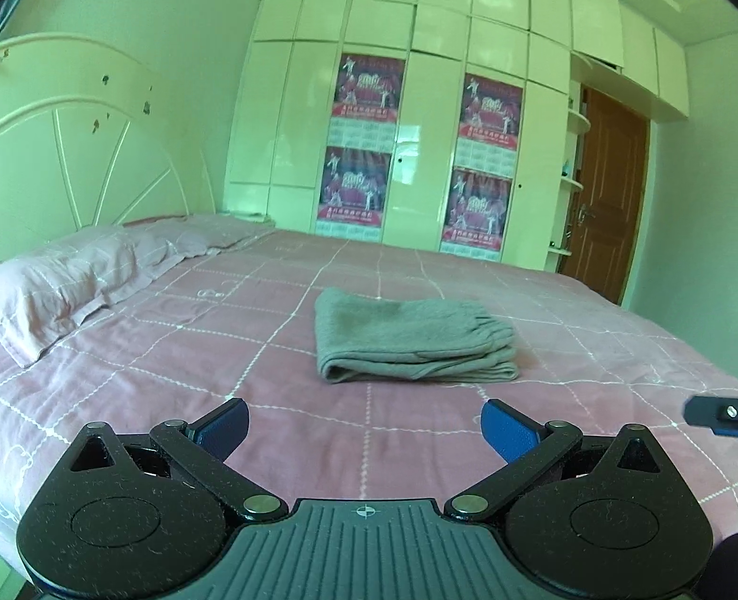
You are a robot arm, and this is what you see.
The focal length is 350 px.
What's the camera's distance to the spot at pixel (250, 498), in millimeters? 62 mm
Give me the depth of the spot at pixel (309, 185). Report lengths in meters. 2.020 m
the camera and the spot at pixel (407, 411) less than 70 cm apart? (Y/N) Y
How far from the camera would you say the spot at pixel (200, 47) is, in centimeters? 122.9 cm
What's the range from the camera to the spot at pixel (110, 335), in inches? 17.2 in
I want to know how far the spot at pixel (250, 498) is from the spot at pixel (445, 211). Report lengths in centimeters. 213.4 cm
